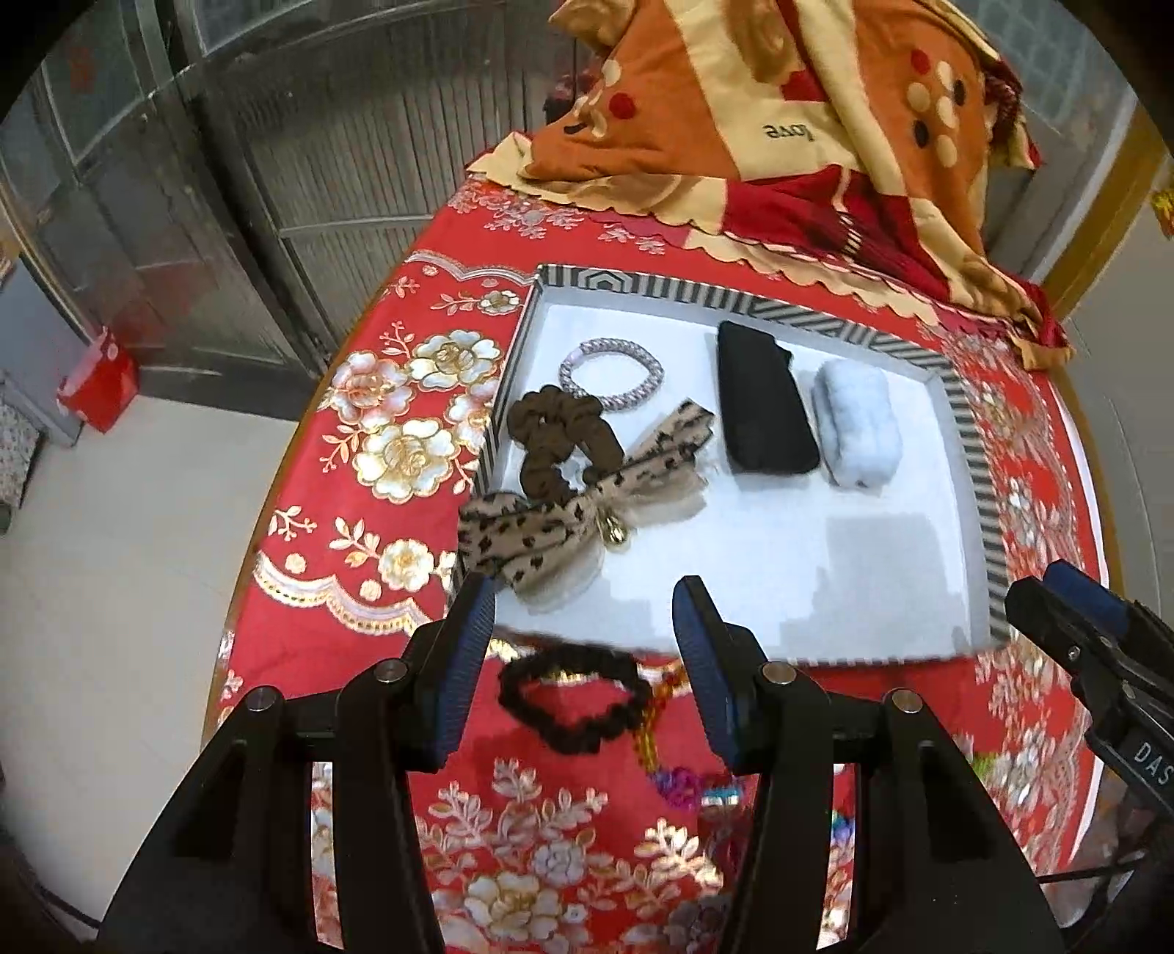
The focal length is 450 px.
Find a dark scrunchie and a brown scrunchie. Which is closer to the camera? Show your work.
Dark scrunchie: pixel (569, 657), depth ≈ 19.5 cm
Brown scrunchie: pixel (552, 422), depth ≈ 25.0 cm
Depths: 19.5 < 25.0
Closer: dark scrunchie
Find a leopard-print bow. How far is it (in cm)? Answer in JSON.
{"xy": [511, 538], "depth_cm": 19.5}
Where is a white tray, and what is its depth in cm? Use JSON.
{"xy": [833, 574], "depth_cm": 22.9}
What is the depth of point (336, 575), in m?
0.223
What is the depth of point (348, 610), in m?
0.216
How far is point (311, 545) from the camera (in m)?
0.226
